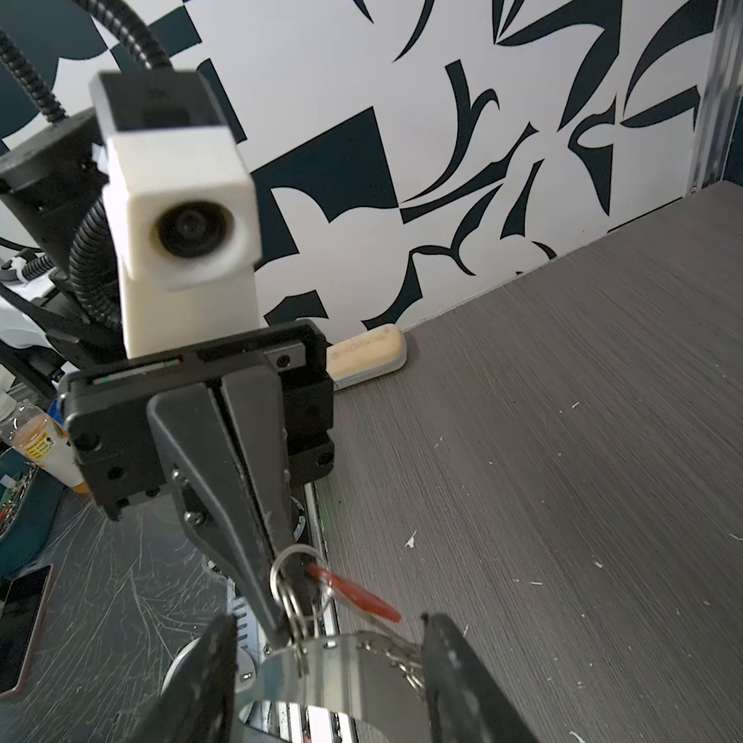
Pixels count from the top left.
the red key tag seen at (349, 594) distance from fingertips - 3.3 cm.
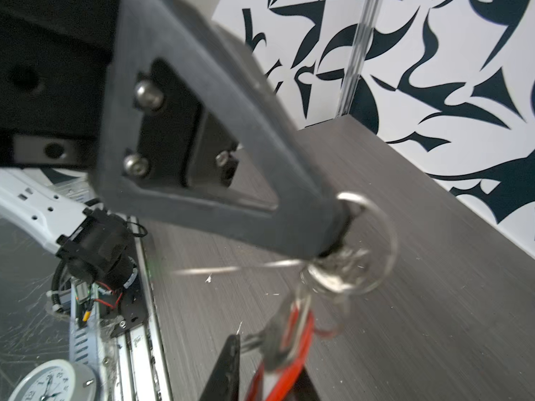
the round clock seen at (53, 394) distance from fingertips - 37.7 cm.
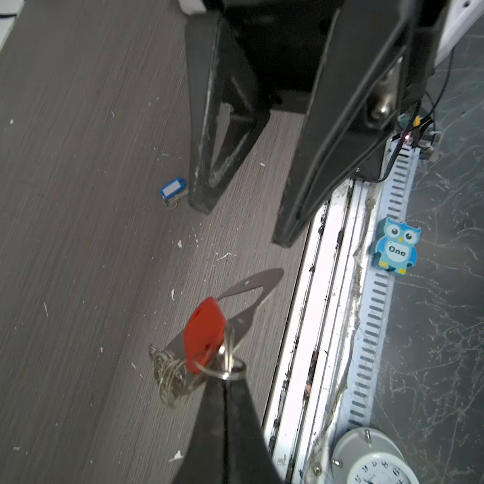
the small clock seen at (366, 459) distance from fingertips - 32.2 cm.
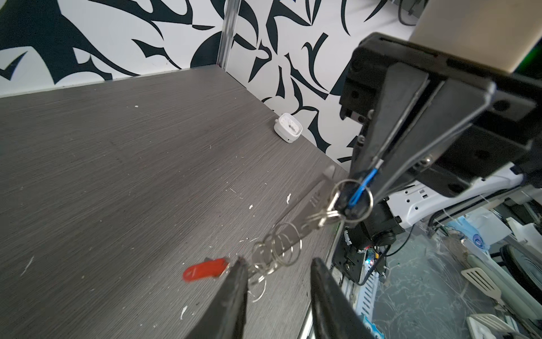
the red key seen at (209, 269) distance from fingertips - 29.1 cm.
